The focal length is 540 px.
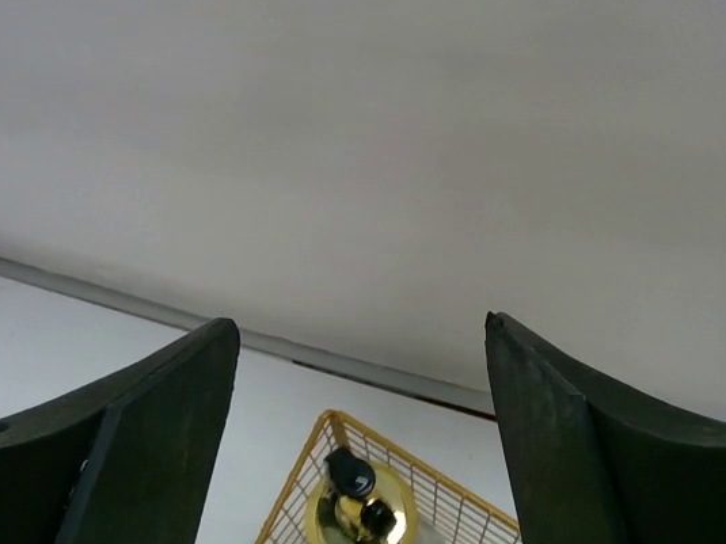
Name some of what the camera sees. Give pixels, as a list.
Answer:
- tall clear bottle [360,522]

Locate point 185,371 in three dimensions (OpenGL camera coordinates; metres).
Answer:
(-0.037, -0.020, -0.112)

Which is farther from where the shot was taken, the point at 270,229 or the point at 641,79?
the point at 270,229

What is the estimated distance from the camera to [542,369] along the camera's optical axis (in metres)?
0.100

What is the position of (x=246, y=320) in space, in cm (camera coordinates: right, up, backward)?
(-12.5, -5.2, -58.2)

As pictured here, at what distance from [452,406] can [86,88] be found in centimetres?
40.8

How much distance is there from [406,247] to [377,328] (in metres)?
0.124

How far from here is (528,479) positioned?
109 millimetres

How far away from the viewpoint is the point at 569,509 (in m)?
0.085

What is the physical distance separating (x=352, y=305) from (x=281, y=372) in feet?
0.377

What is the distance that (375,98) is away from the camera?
314mm

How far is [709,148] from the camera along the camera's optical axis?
0.877 feet

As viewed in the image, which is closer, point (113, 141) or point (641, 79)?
point (641, 79)

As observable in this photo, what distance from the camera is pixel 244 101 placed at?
352mm

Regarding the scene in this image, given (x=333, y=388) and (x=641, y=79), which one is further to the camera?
(x=333, y=388)

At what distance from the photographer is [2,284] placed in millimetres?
656

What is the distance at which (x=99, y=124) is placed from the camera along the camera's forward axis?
1.395 feet

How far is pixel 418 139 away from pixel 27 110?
0.338 m
